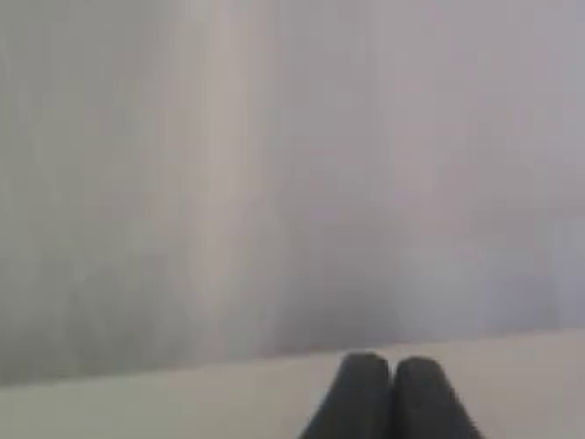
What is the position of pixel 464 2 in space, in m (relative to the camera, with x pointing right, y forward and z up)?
(0.126, 0.624, 0.160)

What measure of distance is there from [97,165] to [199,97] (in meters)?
0.108

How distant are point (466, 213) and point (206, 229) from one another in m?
0.219

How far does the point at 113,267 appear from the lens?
773mm

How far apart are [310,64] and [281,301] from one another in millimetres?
217

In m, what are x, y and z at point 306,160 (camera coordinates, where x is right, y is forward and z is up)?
(0.011, 0.700, 0.048)

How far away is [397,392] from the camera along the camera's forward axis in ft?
0.336

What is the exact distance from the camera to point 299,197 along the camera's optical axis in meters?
0.716

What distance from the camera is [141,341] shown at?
80.4 centimetres

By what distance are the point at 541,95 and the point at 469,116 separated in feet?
0.189

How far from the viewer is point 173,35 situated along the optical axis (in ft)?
2.192

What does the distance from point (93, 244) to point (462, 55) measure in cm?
35.2

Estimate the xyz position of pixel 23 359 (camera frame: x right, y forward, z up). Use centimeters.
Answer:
(-24.1, 83.1, -12.6)

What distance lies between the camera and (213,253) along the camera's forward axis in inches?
29.61

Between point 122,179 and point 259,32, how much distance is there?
0.572 ft

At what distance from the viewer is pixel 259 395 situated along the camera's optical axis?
2.353 feet

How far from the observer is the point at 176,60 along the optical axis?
677 mm

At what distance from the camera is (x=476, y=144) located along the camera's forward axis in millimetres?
673
